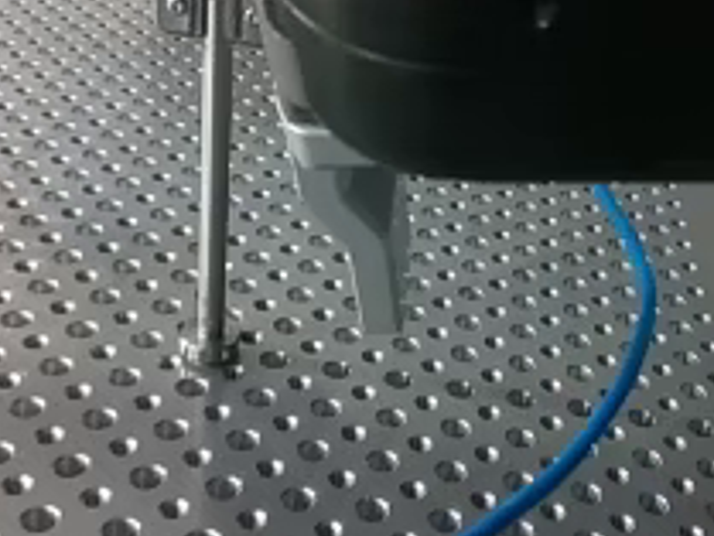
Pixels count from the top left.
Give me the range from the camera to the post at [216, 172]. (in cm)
Roughly 30.4 centimeters.
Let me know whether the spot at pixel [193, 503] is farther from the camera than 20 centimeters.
Yes.
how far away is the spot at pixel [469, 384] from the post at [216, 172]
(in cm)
Roughly 10.5 centimeters.
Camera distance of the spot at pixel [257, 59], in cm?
Roughly 56.4 centimeters.
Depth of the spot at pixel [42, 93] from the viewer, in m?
Roughly 0.494 meters.
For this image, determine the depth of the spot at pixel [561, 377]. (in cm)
Roughly 34.3 centimeters.
